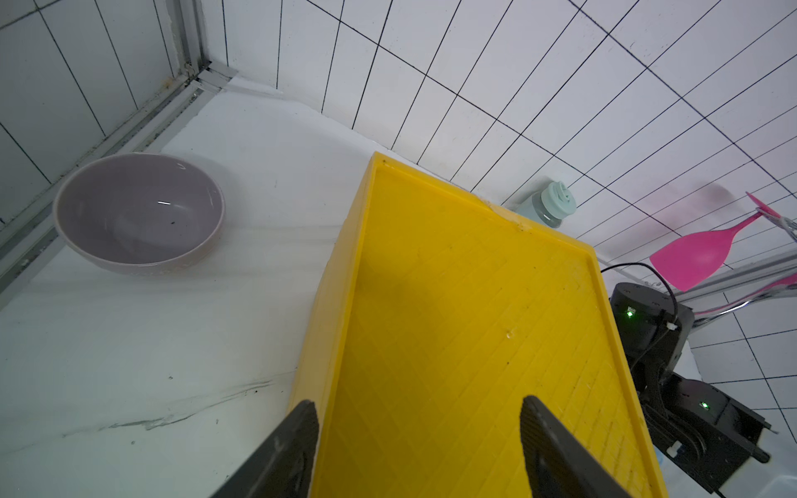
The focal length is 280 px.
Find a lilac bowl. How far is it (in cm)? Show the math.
Position in the image: (138, 215)
Edges: (136, 274), (141, 152)
Size in pixels = √((141 - 136)² + (274 - 152)²) = 122 px
Actual size ≈ 11.5 cm
Depth = focal length × actual size / size in pixels = 280 × 11.5 / 122 = 26.4 cm
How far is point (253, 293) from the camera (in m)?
0.310
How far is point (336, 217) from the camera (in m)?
0.396
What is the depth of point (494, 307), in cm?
16.0
